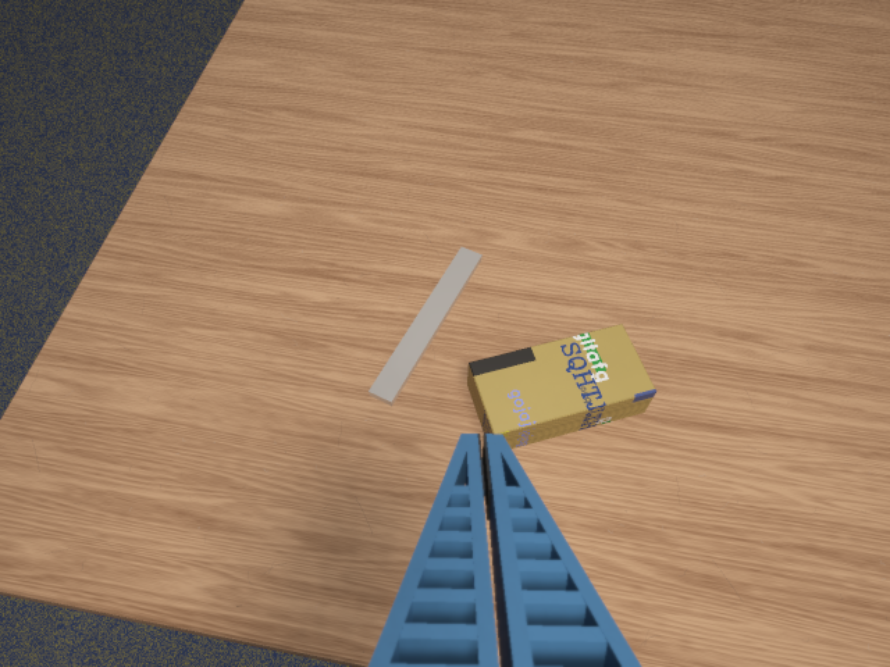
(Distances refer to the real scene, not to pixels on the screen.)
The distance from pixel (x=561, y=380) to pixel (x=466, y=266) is 13 centimeters.
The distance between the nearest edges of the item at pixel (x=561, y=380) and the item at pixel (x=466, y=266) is 4 centimeters.
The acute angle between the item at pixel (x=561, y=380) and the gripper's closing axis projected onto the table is 17 deg.
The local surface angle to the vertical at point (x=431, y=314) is 90 deg.
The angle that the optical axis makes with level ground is 58 deg.
